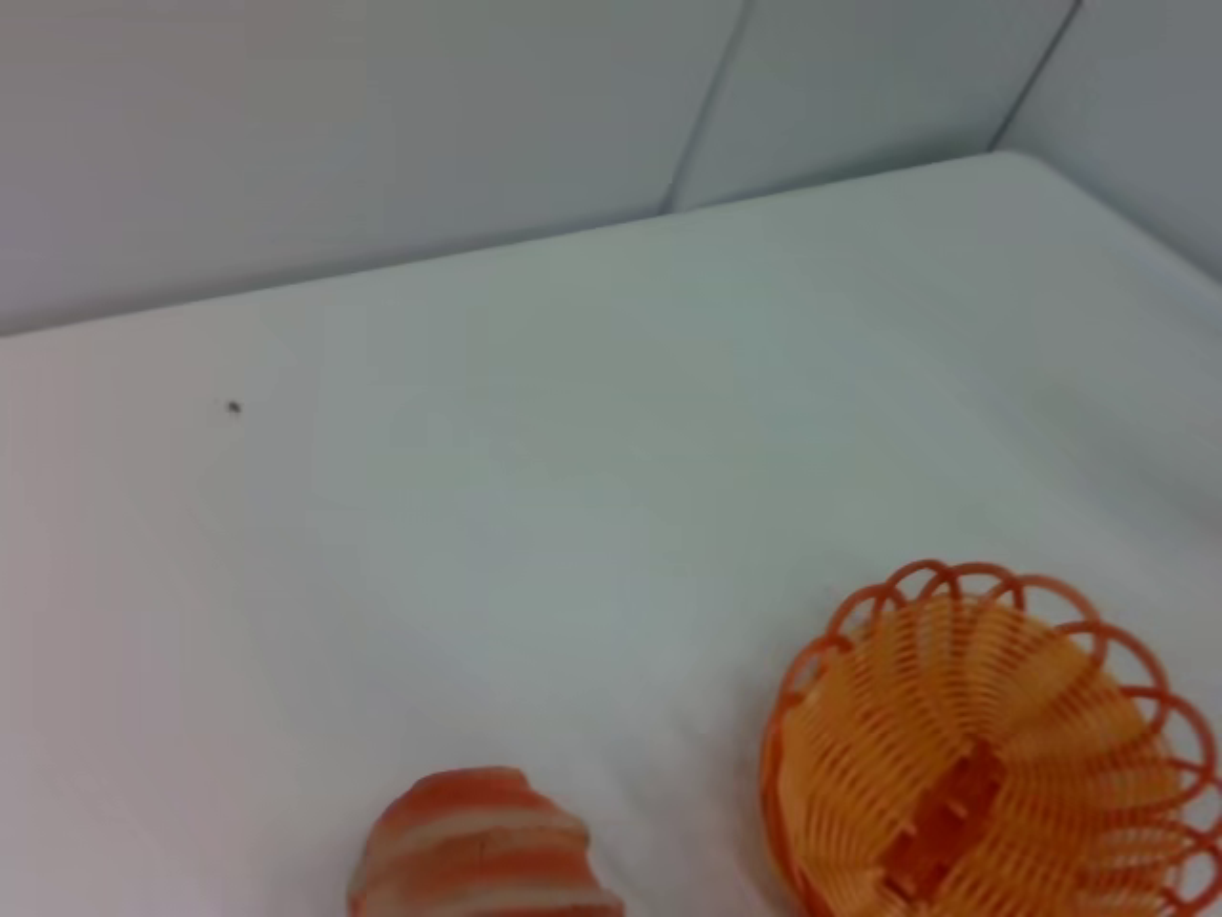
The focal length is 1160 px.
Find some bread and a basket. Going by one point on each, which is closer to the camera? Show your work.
Bread: pixel (480, 860), depth: about 26.9 cm
Basket: pixel (1070, 726), depth: about 39.3 cm
Comparison: 26.9 < 39.3
Answer: bread
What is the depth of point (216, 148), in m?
0.403
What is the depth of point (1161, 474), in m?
0.574
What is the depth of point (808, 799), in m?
0.359
